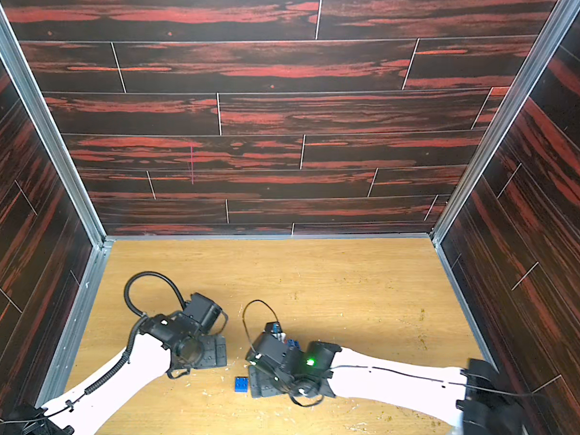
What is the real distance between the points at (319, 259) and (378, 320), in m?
0.273
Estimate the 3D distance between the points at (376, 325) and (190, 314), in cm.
60.3
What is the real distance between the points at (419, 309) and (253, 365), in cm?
65.3
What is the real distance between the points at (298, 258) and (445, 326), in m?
0.470
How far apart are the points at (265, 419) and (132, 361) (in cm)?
45.6
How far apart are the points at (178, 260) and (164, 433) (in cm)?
54.4
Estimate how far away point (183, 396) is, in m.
0.891
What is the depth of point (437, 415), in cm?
46.5
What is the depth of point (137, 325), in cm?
57.3
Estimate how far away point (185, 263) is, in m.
1.166
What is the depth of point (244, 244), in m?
1.216
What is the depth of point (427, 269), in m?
1.137
